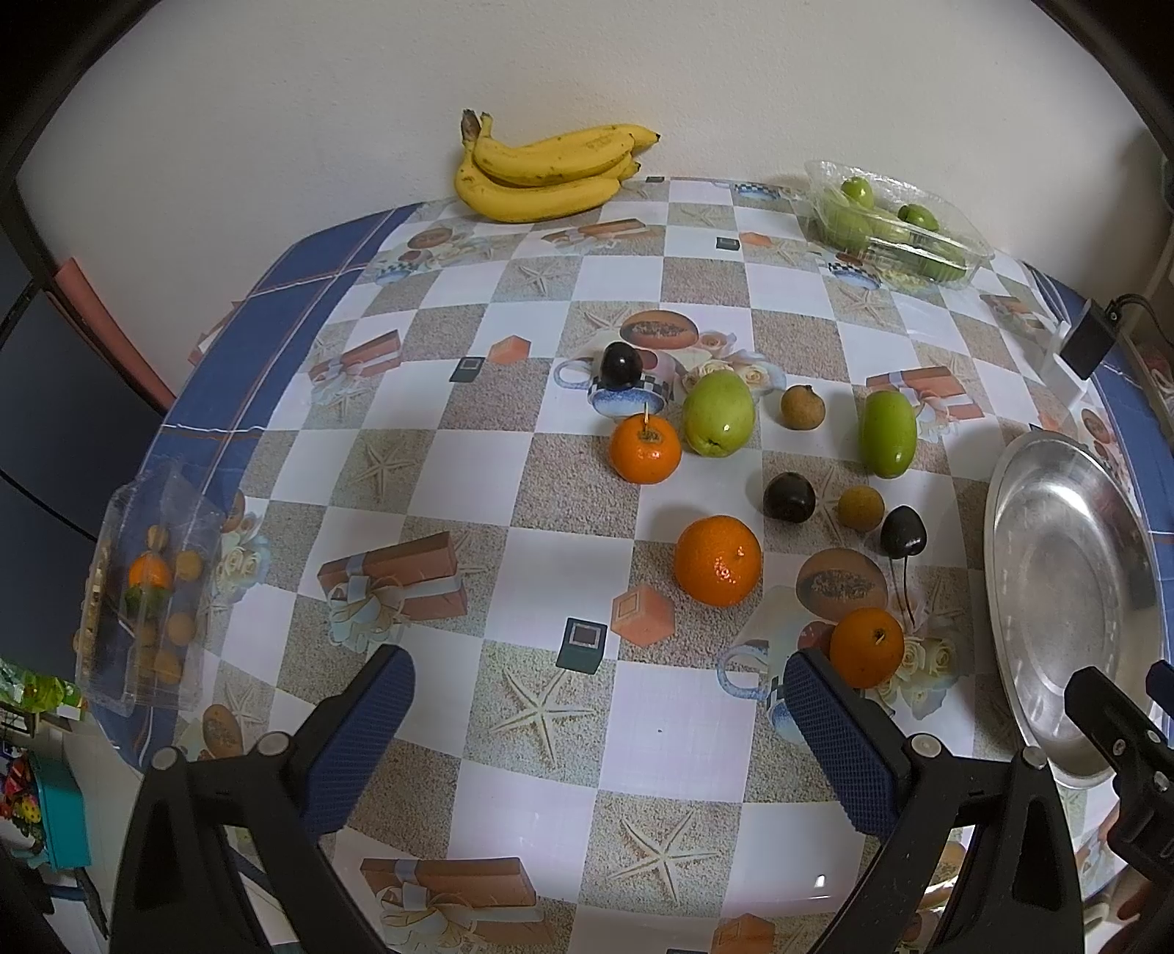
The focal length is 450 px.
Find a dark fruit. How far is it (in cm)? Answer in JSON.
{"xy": [789, 498], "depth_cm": 20.4}
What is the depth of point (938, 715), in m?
0.162
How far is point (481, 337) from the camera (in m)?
0.303
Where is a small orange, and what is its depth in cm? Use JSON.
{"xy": [646, 445], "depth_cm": 21.3}
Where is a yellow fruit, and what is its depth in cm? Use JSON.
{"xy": [552, 164], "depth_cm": 32.8}
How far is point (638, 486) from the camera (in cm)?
23.7
